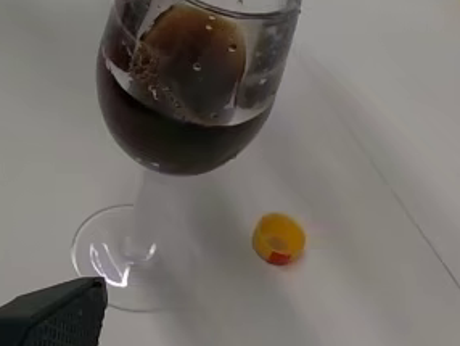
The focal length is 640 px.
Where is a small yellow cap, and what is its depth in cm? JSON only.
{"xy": [279, 238], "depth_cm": 36.5}
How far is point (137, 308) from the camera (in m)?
0.324
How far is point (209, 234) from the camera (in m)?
0.367
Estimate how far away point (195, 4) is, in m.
0.202
